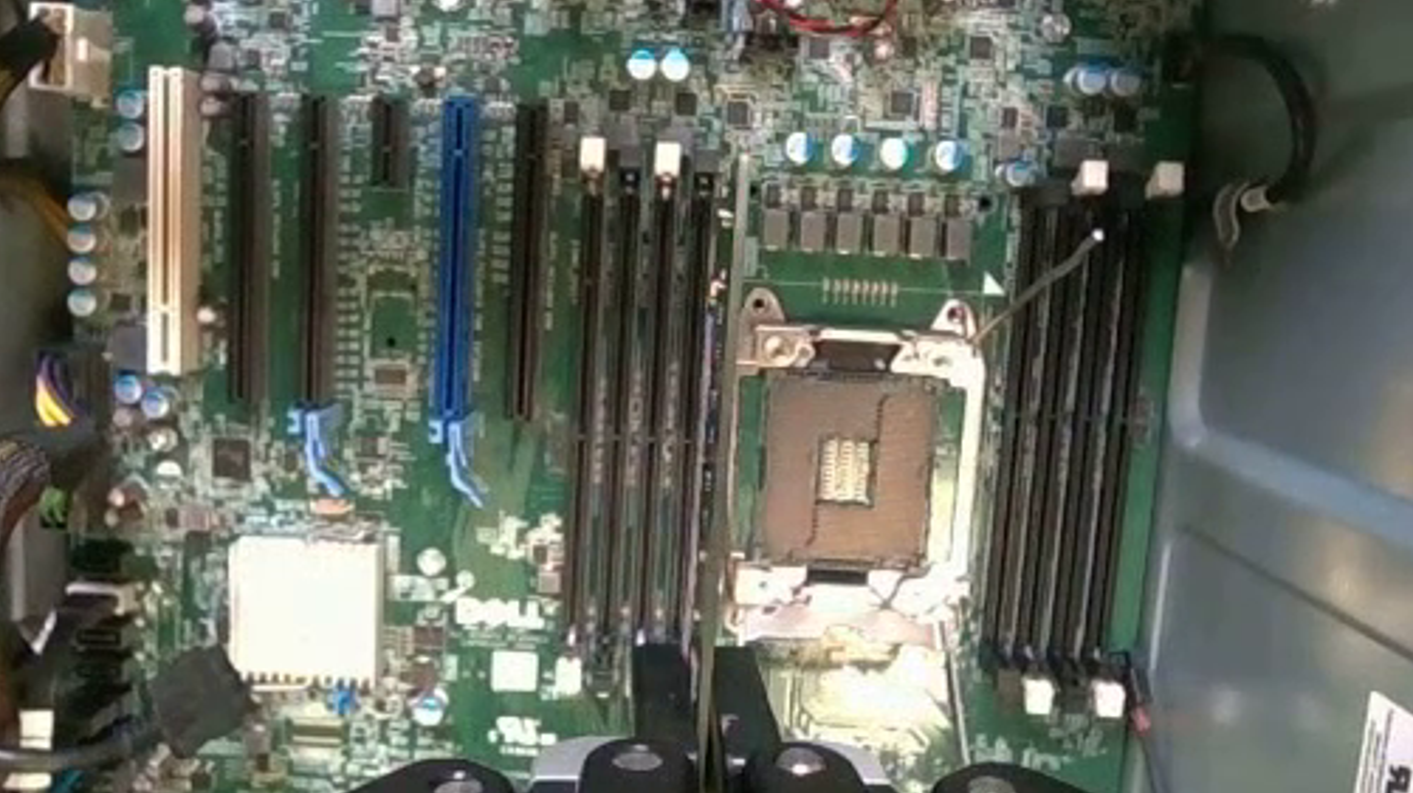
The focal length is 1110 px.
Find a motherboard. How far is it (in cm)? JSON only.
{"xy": [542, 311], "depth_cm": 32.5}
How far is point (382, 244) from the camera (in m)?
0.325
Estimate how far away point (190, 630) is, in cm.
34.0
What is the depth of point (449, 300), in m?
0.318
